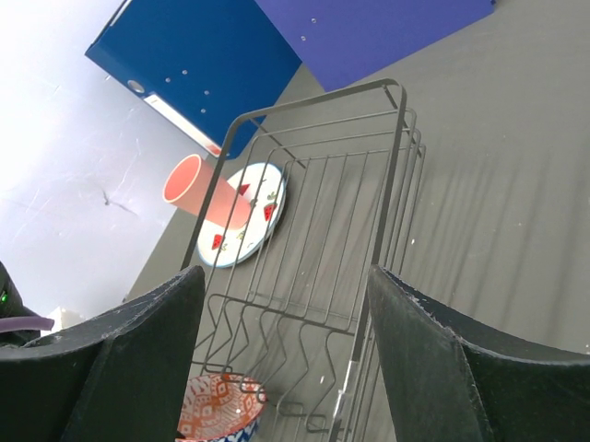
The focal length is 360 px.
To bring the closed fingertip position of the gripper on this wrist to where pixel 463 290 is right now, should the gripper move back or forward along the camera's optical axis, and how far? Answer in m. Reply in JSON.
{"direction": "forward", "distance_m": 0.204}

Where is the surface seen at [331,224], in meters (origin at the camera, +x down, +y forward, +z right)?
(0.000, 0.504, 0.051)

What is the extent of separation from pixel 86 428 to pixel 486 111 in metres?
0.492

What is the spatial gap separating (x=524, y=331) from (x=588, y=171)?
16.3 centimetres

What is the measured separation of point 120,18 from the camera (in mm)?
568

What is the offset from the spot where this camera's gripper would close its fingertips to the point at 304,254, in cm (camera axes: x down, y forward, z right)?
(2.3, 35.9, 1.7)

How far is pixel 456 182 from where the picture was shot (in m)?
0.415

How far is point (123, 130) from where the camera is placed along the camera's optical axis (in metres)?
0.807

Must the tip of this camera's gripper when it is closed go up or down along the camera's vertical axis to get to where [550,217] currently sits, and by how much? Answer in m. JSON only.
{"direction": "up", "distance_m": 0.026}

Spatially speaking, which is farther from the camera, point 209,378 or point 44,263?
point 44,263

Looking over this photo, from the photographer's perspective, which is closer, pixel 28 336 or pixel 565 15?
pixel 28 336

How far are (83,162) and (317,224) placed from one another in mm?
557

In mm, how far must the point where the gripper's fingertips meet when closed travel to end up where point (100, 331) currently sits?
80

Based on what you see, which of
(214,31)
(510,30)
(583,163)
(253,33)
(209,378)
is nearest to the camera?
(583,163)

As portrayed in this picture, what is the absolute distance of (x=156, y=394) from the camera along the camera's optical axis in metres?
0.095

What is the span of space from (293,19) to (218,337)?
1.635 ft

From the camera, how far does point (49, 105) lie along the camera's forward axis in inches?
27.90

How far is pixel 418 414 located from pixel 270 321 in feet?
1.346

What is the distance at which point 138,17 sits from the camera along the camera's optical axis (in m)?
0.582

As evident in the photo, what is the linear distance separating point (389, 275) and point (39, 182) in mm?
810

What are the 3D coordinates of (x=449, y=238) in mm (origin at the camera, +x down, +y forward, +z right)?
(16, 387, 166)

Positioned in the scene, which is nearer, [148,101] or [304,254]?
[304,254]

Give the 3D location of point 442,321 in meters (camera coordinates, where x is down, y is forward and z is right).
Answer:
(0.024, 0.088, 0.036)

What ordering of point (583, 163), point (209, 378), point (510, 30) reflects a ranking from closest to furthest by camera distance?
point (583, 163), point (209, 378), point (510, 30)

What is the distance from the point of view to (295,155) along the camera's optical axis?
64.0 cm

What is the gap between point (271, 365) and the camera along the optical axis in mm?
451

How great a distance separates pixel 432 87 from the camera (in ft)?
1.678
